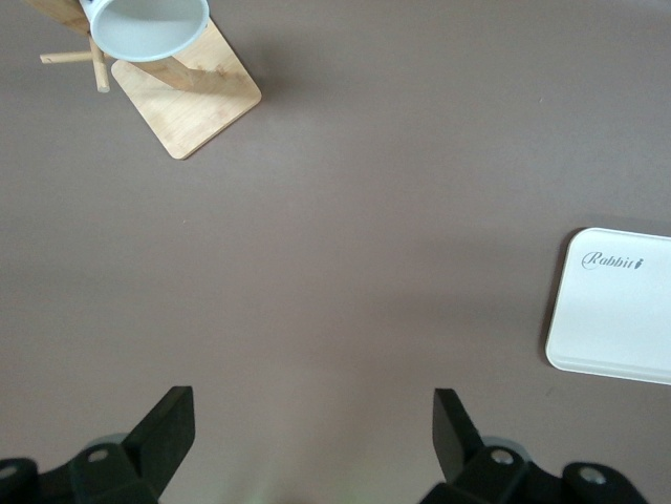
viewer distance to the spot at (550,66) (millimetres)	563
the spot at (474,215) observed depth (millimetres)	600
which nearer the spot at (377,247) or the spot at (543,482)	spot at (543,482)
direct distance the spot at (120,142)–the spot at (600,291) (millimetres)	754
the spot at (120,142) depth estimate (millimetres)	602
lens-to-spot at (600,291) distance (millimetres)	607
